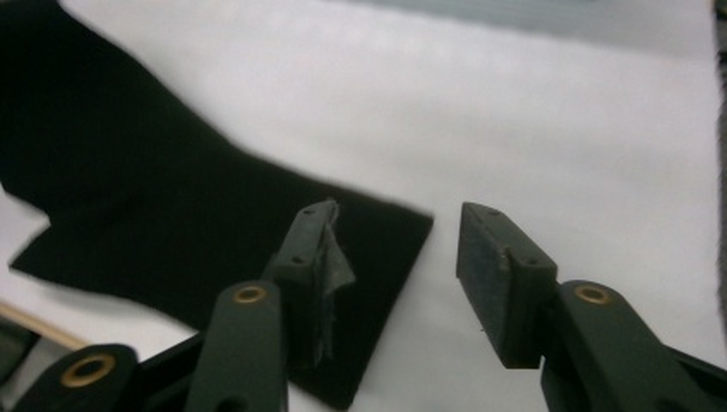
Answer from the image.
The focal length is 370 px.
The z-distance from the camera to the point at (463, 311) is 12.8cm.
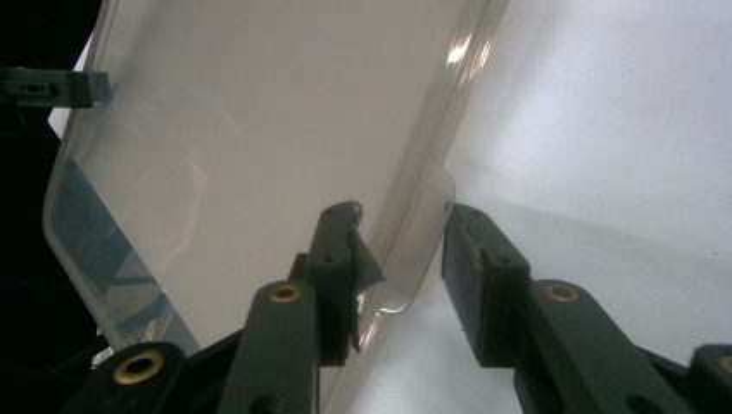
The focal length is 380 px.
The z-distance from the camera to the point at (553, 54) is 10.8cm.
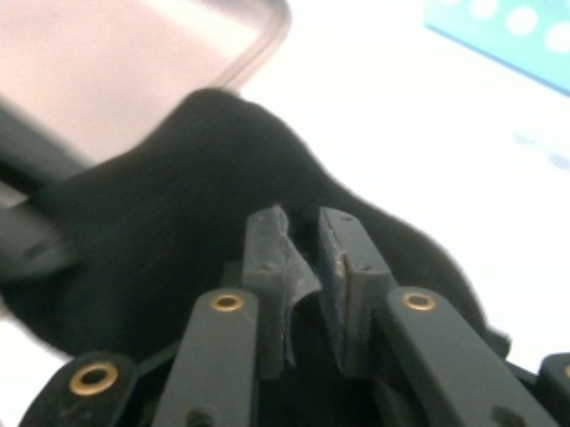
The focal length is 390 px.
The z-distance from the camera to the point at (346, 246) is 8.3cm.
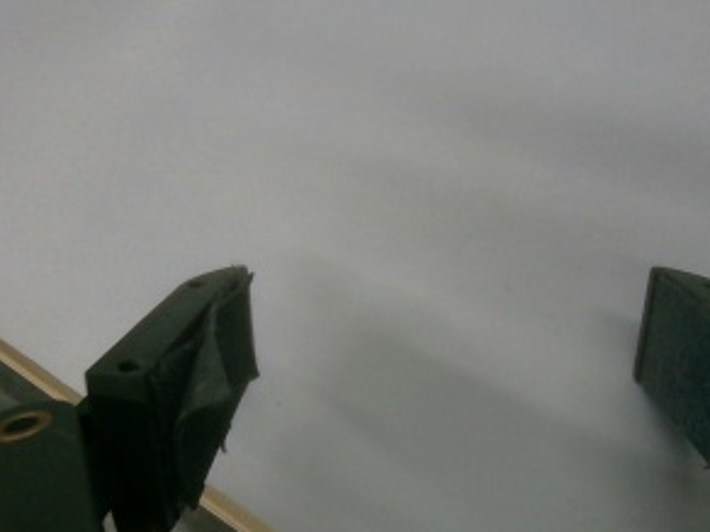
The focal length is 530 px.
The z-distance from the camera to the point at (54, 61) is 19.5cm.
